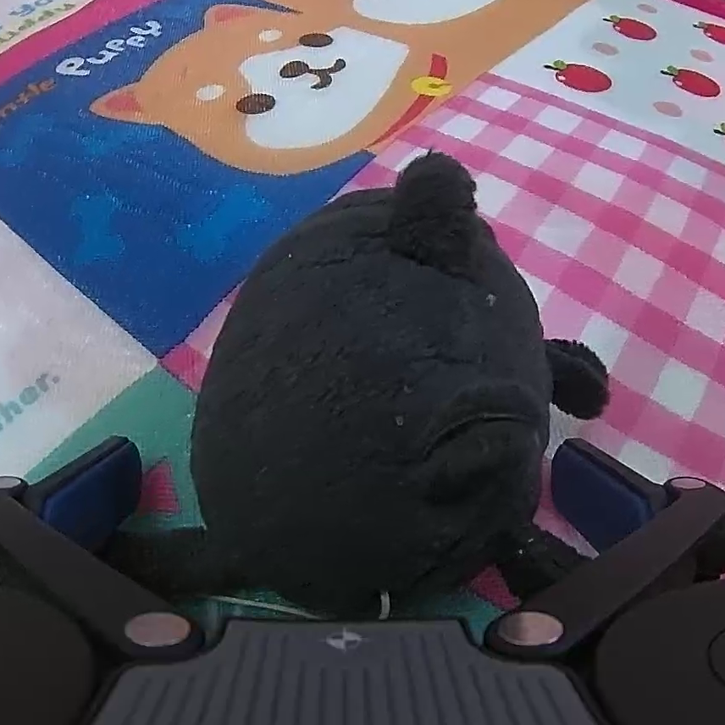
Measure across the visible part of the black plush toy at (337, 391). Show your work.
Real span ≈ 6.2 cm
Opposite edges: (220, 332), (540, 493)
Span in pixels = √((540 - 220)² + (493 - 332)²) = 358 px
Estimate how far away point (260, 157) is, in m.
0.227
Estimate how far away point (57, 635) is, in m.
0.051
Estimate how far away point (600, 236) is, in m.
0.190
